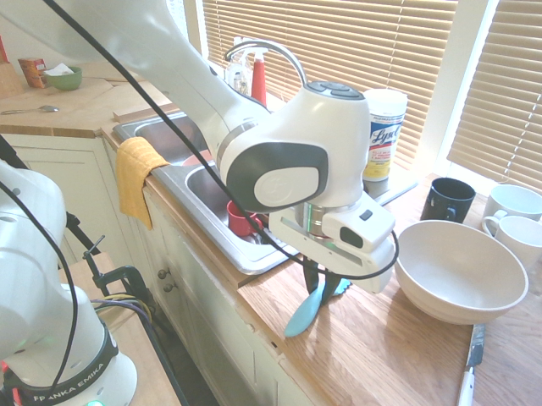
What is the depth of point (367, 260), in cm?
40.6
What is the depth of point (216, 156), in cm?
38.8
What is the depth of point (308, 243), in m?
0.49
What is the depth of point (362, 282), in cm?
44.1
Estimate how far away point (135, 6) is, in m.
0.24
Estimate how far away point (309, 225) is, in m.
0.43
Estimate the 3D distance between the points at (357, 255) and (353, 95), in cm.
20.1
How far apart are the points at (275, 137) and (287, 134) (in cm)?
1.3
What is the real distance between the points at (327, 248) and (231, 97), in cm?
23.6
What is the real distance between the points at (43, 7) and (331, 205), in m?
0.31
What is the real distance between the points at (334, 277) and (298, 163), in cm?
23.0
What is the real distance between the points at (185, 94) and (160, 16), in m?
0.11
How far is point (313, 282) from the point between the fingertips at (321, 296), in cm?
3.0
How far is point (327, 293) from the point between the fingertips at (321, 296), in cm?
3.9
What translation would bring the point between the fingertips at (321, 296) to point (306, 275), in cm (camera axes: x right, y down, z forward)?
-2.7, -3.8, -1.5
